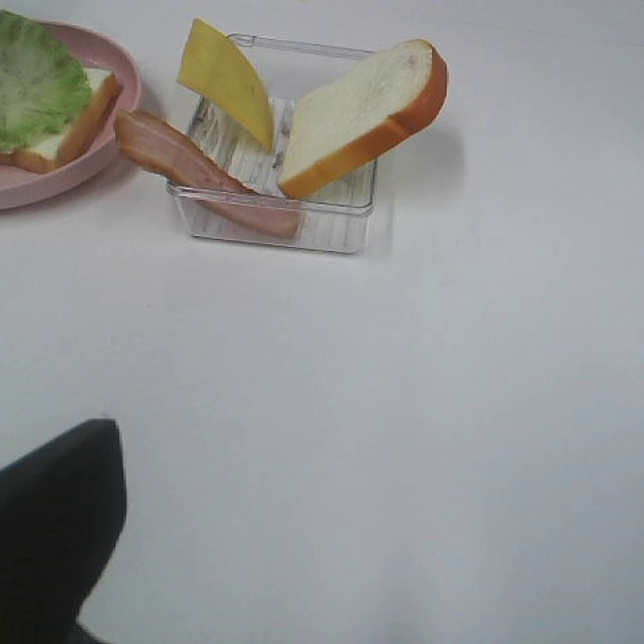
**If a detector's box for the reddish-brown bacon strip landed squarely on the bread slice near <389, 97>, is the box displaced to the left or right of where it belongs?**
right

**If the photo were rotated 180 degrees, which side of the bread slice near <389, 97> would the reddish-brown bacon strip be on, right or left?**
right

**If the image were flipped top to bottom before planning, on which side, left or right, would the yellow cheese slice near <216, 70> appear?**
left

**Suppose the image is mirrored across its horizontal midline. Is the yellow cheese slice near <216, 70> then right or left of centre?**
left

